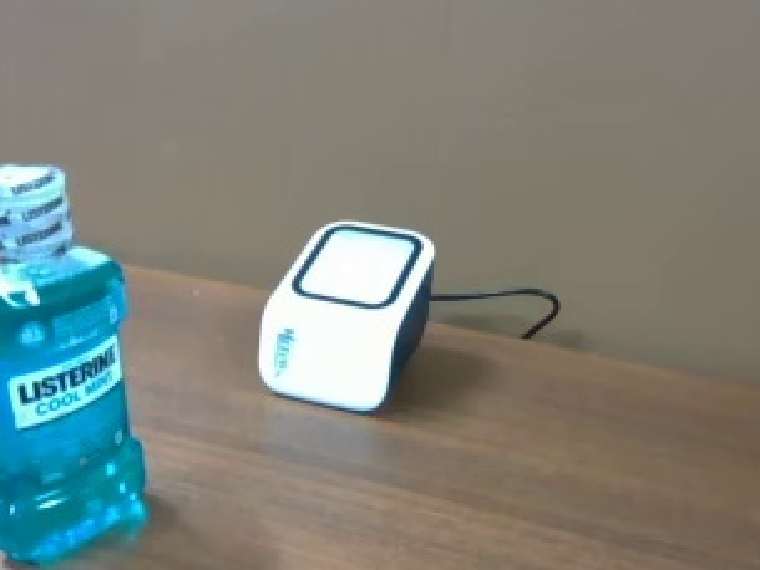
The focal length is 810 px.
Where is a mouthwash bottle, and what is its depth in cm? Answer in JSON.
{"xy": [33, 312], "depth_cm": 32.4}
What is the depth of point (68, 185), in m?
0.73
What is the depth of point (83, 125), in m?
0.70
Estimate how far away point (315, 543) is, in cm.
40.0
